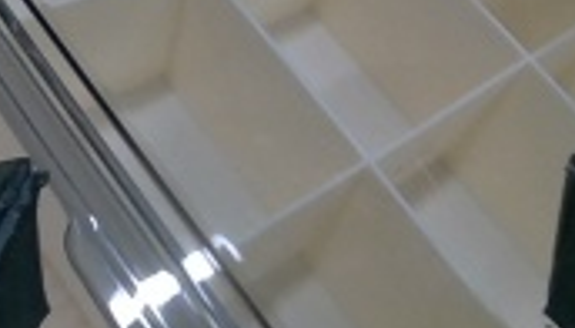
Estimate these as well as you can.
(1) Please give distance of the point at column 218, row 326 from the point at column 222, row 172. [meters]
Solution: 0.107 meters
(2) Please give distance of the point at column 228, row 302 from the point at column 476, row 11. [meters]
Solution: 0.123 meters
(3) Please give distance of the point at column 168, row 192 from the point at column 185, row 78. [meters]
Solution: 0.102 meters
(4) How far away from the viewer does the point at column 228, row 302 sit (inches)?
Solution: 3.6 inches
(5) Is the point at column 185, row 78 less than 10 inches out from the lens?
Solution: yes
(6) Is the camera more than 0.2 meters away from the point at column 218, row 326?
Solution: no
